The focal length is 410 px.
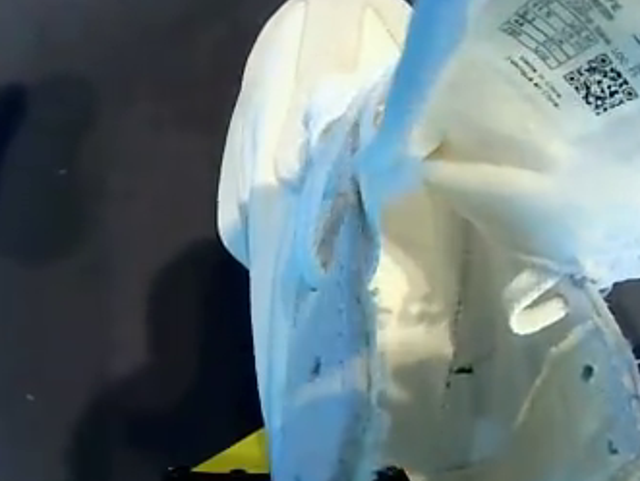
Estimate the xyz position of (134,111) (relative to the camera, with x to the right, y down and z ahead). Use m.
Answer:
(-0.088, -0.064, 0.176)

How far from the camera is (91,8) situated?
18.7cm

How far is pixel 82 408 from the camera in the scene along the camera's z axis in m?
0.147

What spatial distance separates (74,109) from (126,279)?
0.314 ft

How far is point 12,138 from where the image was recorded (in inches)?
6.61

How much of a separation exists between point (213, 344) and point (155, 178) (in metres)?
0.078

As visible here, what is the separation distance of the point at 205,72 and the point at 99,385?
0.154 m

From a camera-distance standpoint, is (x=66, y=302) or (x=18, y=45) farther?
(x=18, y=45)

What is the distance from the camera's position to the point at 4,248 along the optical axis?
15.7cm

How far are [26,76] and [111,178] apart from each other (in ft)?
0.322

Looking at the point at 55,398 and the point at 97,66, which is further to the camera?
the point at 97,66

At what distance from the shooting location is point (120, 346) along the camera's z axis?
15.5cm

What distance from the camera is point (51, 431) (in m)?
0.142

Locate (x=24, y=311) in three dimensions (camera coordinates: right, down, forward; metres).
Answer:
(-0.137, 0.031, 0.152)

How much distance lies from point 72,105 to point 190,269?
0.110 m

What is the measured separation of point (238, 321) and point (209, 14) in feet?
0.526

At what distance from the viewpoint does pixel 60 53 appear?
180 mm

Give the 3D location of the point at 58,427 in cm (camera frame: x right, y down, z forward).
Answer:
(-11.8, 8.4, 14.3)

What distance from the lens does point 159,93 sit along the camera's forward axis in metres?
0.179

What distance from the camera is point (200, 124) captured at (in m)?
0.177
